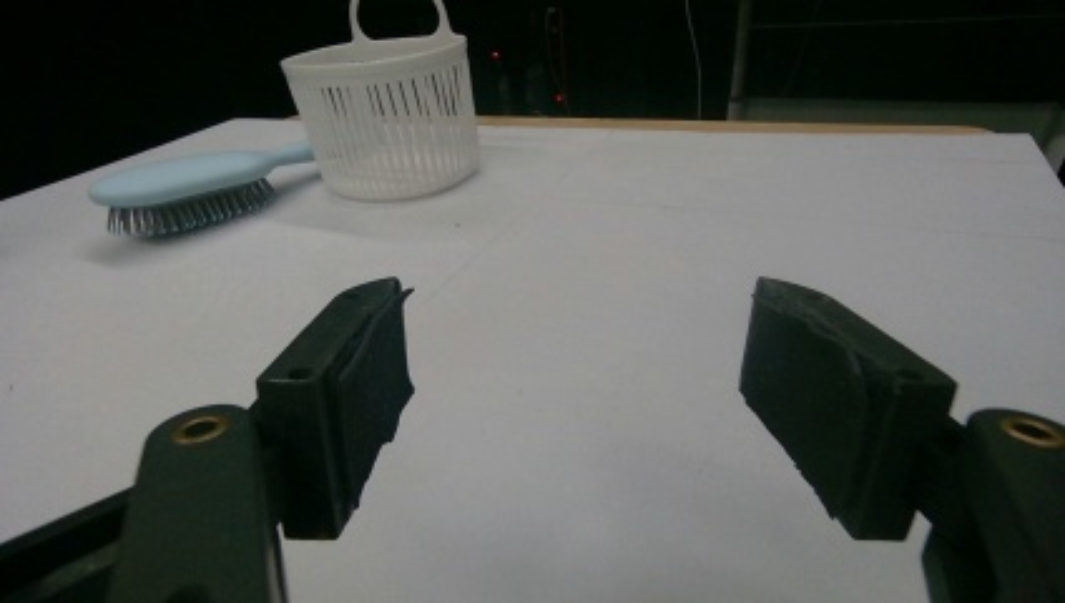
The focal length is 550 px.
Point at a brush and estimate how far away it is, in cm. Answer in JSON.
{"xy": [174, 194], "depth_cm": 35.4}
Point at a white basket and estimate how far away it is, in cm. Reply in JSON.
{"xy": [383, 94], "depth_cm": 34.2}
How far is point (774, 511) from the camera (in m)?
0.157
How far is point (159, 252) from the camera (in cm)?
36.0
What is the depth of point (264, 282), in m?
0.307
